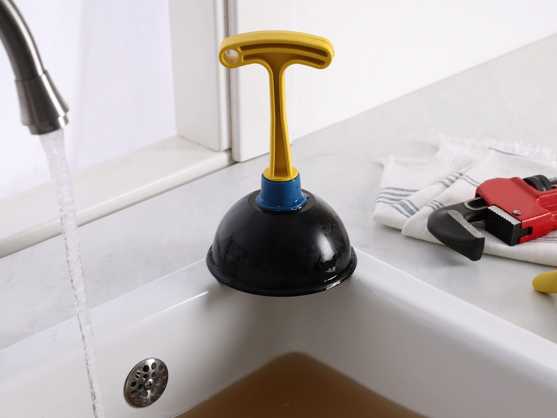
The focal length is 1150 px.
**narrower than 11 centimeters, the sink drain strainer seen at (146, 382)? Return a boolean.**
True

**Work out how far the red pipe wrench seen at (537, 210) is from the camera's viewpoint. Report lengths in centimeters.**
About 111.3 centimeters.

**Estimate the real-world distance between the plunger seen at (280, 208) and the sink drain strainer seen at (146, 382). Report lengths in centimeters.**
It's about 18.4 centimeters.

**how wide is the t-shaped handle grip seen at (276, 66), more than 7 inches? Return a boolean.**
False

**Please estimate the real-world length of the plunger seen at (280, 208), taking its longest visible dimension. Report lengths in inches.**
8.6 inches.

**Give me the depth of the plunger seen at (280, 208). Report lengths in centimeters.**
Somewhere near 96.0 centimeters.

